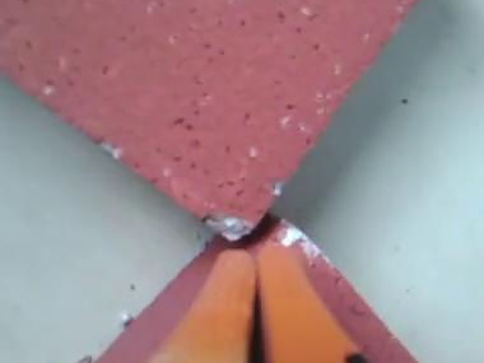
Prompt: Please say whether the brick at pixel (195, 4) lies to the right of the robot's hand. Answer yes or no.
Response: No

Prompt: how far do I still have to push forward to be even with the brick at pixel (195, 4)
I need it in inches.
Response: ~1.8in

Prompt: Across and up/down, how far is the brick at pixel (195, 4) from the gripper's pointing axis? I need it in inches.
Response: 0.6in to the left, 1.9in up

